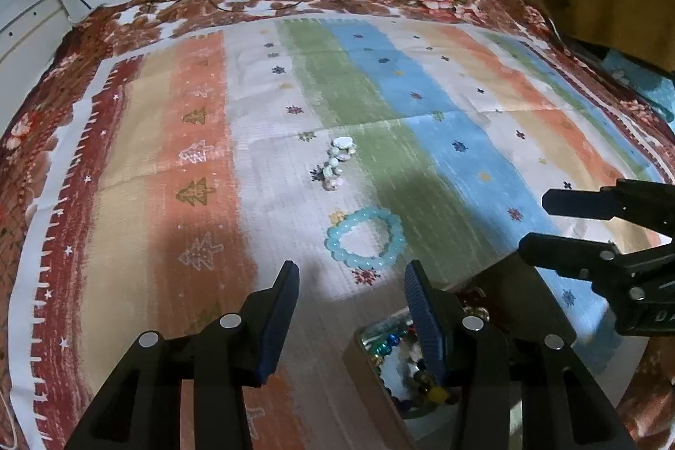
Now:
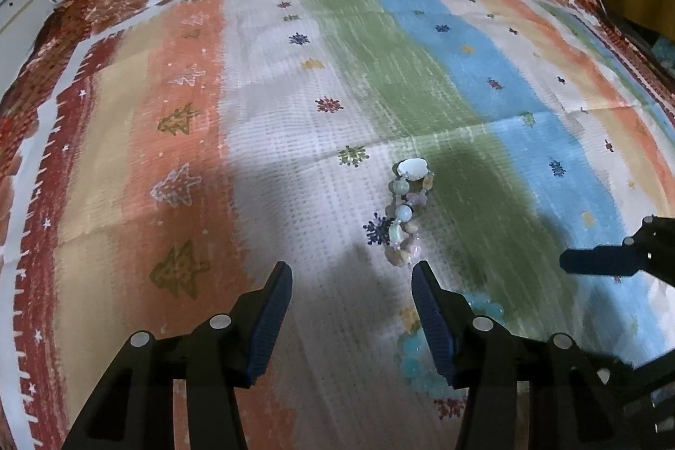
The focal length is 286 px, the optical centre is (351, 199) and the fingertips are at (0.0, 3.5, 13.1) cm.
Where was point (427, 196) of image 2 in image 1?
[351, 156]
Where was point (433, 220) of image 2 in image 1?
[354, 169]
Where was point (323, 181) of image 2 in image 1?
[287, 148]
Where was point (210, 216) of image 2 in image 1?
[217, 166]
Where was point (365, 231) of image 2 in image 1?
[310, 174]
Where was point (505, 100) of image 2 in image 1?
[422, 104]
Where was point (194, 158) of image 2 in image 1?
[208, 137]
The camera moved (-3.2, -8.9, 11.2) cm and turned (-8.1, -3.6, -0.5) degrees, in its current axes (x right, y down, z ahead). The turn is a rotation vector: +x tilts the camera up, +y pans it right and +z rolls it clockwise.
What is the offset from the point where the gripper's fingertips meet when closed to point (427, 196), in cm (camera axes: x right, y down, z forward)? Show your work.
Same point in image 1: (351, 156)
Lens distortion: small
Without the rotation = (351, 156) rotated by (8.1, 3.6, 0.5) degrees = (370, 113)
Disparity in y = 113 - 196 = -83 px
Pixels from centre = 113 - 199 = -86 px
Depth = (focal length * move down - pixels from centre * move ahead) / disparity = (286 * (-8.9) - (-86) * 11.2) / (-83) = (-2545.4 - (-963.2)) / (-83) = -1582.2 / (-83) = 19.1 cm
Right of the camera: about 5.3 cm
Down from the camera: about -0.2 cm
Offset = (right, down, depth) - fingertips = (5.3, -0.2, 19.1) - (0.0, 3.5, 13.1) = (5.3, -3.7, 6.0) cm
Between the fingers? no
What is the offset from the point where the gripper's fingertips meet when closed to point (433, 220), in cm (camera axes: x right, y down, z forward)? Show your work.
Same point in image 1: (354, 169)
Lens distortion: small
Without the rotation = (354, 169) rotated by (8.1, 3.6, 0.5) degrees = (373, 127)
Disparity in y = 127 - 220 = -93 px
Pixels from centre = 127 - 199 = -72 px
Depth = (focal length * move down - pixels from centre * move ahead) / disparity = (286 * (-8.9) - (-72) * 11.2) / (-93) = (-2545.4 - (-806.4)) / (-93) = -1739 / (-93) = 18.7 cm
Right of the camera: about 5.6 cm
Down from the camera: about 1.5 cm
Offset = (right, down, depth) - fingertips = (5.6, 1.5, 18.7) - (0.0, 3.5, 13.1) = (5.6, -2.0, 5.6) cm
Between the fingers? no
